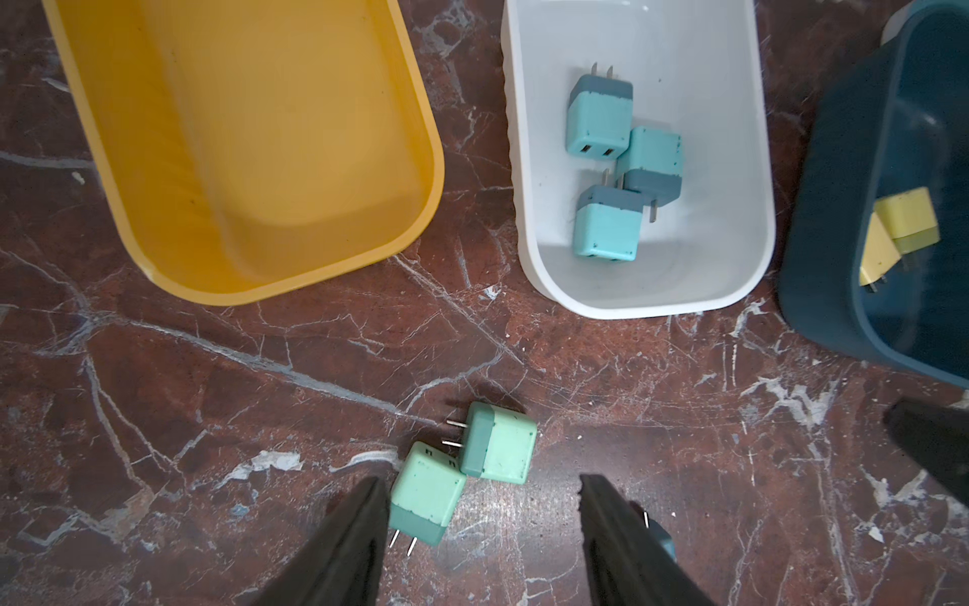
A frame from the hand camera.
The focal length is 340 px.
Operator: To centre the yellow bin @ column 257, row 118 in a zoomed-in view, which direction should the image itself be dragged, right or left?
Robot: right
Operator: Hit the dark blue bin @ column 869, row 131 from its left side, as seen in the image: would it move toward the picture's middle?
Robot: no
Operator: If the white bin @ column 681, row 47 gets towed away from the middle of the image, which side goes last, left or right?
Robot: left
